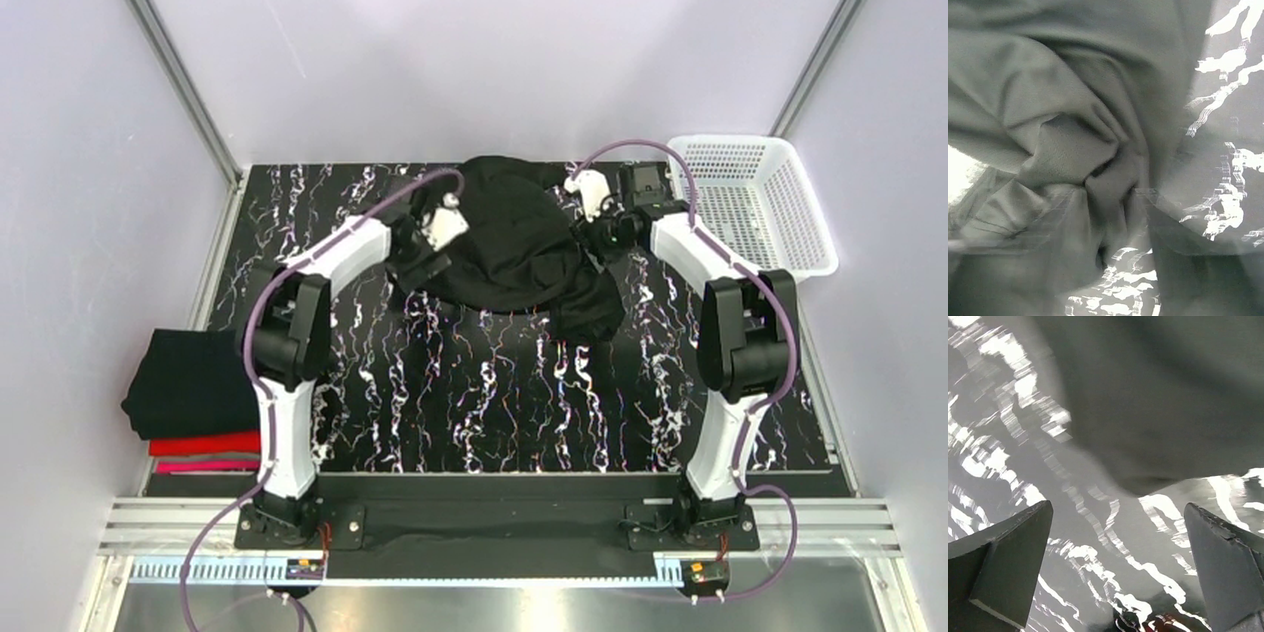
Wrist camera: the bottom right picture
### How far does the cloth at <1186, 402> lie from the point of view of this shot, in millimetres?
About 155 millimetres.

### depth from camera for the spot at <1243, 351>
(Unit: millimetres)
Looks like 132 millimetres.

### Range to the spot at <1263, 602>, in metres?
Depth: 0.066 metres.

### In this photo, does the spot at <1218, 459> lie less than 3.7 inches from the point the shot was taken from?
no

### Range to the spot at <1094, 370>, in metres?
I'd say 0.170 metres.

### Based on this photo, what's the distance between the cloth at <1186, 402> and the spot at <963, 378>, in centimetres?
Roughly 18.4 centimetres in a straight line.

